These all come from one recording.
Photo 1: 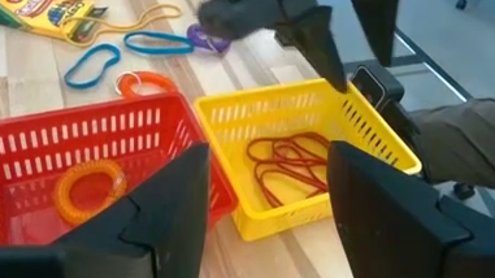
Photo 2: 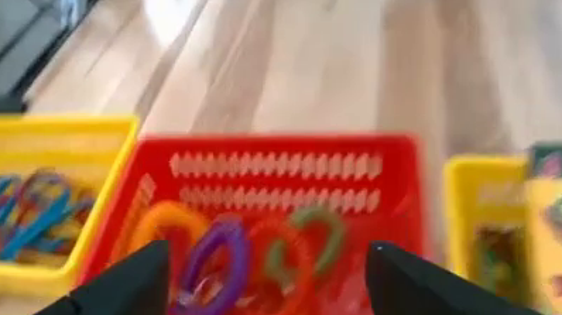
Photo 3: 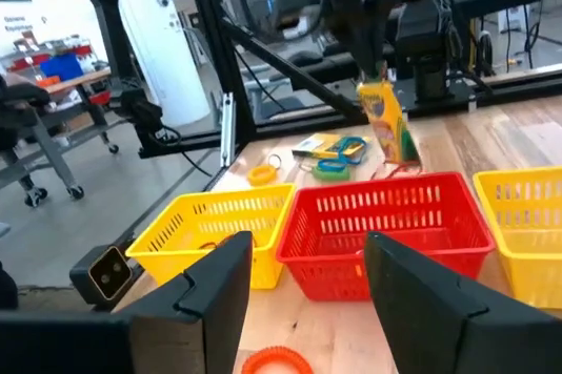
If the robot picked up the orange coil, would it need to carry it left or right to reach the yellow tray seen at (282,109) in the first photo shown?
right
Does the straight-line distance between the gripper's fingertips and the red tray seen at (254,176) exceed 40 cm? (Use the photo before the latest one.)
no
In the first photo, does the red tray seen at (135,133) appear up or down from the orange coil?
up
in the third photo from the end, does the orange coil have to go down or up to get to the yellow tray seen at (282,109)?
up
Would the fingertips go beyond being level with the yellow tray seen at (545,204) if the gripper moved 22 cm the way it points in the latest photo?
yes
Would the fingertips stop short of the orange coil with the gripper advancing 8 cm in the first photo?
yes
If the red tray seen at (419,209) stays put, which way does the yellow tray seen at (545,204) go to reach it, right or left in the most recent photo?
left
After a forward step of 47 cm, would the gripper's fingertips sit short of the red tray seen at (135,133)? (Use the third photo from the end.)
no
